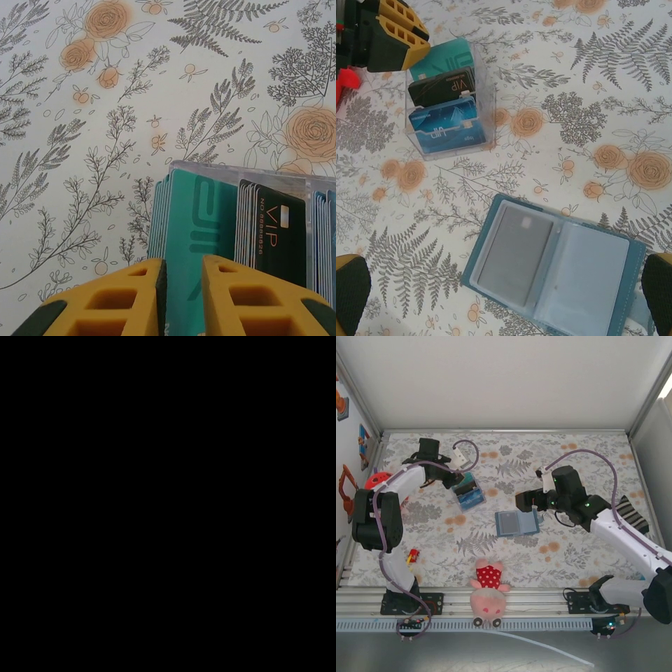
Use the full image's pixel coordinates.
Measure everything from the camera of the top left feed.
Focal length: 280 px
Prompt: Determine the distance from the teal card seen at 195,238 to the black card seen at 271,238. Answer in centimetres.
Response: Around 3.7 cm, point to point.

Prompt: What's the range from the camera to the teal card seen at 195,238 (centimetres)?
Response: 12.4 cm or so.

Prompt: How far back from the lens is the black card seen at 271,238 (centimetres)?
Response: It's roughly 12.8 cm from the lens.

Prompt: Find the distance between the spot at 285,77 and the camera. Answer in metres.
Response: The spot at 285,77 sits about 0.201 m away.

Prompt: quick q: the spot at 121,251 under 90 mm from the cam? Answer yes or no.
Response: No.

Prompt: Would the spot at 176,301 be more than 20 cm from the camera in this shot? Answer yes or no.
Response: No.

